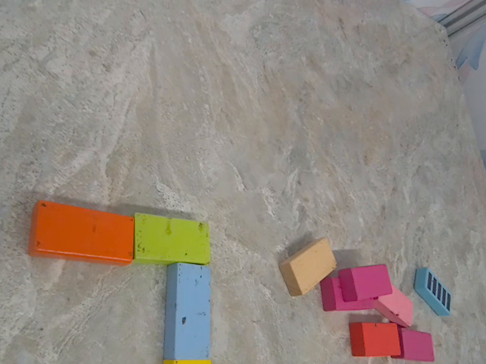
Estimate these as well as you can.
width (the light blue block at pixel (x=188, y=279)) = 3 centimeters
